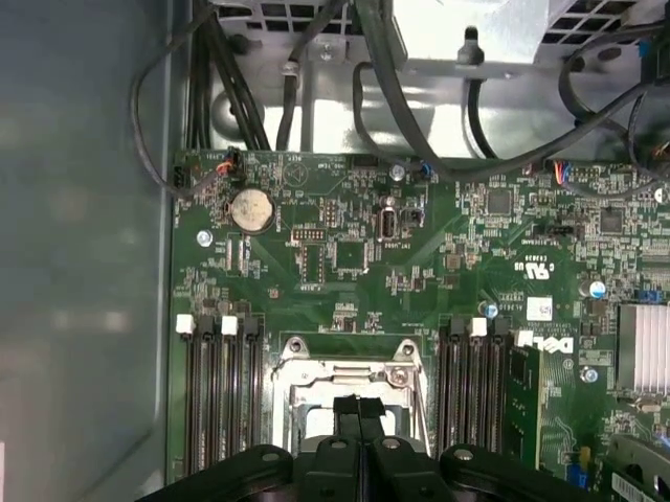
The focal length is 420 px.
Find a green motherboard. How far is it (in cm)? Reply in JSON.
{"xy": [471, 303], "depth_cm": 20.9}
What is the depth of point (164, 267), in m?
0.203
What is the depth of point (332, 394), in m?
0.199
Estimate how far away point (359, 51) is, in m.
0.221
